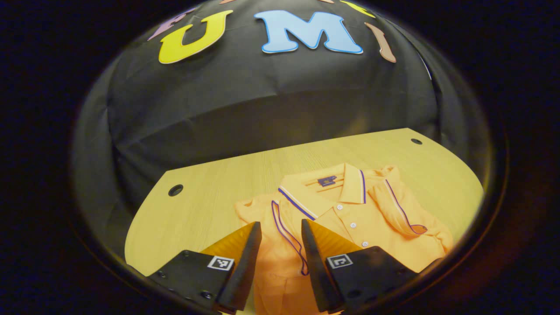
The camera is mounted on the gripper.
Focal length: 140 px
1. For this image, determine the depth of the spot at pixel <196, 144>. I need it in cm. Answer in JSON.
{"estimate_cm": 44.6}
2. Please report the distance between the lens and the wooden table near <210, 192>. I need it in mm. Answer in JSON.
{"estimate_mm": 297}
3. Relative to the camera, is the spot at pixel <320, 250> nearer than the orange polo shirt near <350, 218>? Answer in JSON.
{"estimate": true}
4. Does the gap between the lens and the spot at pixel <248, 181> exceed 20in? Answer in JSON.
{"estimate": false}
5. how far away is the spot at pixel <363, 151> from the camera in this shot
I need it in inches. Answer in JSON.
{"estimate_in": 14.3}
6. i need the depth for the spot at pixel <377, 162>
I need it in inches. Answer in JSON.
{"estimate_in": 11.9}
